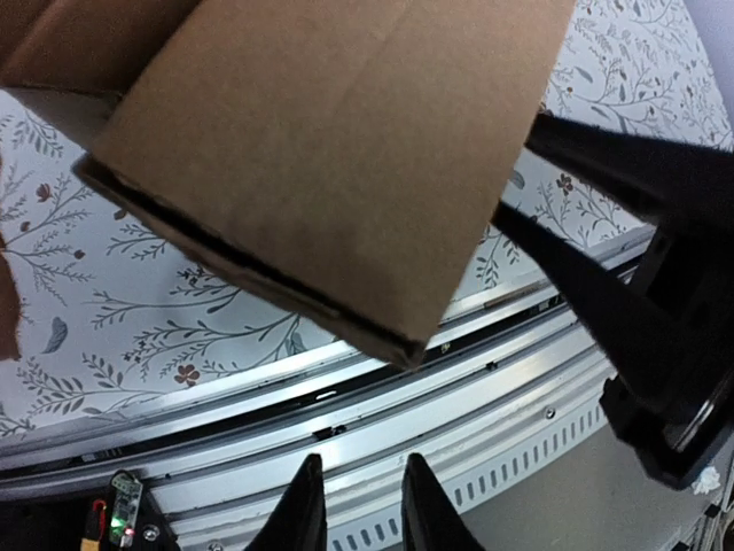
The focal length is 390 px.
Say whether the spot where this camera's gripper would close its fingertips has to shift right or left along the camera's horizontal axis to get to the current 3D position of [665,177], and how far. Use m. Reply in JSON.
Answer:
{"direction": "right", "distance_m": 0.070}

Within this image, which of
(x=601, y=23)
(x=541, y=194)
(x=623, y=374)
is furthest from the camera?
(x=601, y=23)

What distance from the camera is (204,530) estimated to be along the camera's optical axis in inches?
8.27

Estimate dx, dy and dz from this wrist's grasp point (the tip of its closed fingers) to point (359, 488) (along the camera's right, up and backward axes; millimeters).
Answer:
(-3, -98, -148)

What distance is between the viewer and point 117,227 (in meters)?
0.202

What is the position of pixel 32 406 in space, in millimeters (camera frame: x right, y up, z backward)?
(-217, -90, -183)

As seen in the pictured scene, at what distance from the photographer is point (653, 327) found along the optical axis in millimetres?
74

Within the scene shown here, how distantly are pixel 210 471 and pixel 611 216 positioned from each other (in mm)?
382

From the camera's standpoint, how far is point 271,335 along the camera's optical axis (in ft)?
0.748

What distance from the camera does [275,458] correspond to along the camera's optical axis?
228 millimetres

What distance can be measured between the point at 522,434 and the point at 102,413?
0.305 meters

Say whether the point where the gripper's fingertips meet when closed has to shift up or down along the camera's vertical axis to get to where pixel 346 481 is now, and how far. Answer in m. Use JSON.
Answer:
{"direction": "down", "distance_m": 0.091}

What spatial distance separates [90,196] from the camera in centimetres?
19.7

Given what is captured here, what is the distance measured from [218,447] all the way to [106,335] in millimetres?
98

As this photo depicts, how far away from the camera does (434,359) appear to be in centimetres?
26.4

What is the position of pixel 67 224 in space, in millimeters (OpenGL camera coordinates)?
(-182, 28, -193)

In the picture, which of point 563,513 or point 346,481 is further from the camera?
point 563,513

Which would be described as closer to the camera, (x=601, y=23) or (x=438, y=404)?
(x=438, y=404)

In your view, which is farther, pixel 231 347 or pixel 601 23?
pixel 601 23

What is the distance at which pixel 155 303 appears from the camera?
0.686ft

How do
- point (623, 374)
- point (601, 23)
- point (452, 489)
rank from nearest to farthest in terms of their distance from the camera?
point (623, 374)
point (452, 489)
point (601, 23)

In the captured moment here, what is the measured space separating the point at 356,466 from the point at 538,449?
6.23 inches

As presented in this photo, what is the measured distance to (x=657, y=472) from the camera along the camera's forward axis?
0.255ft

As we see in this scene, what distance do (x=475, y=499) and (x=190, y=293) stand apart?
26.0 cm

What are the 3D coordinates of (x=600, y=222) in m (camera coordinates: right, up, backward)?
(0.210, 0.042, -0.302)

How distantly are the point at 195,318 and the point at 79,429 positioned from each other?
116 mm

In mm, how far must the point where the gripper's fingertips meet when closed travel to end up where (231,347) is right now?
151
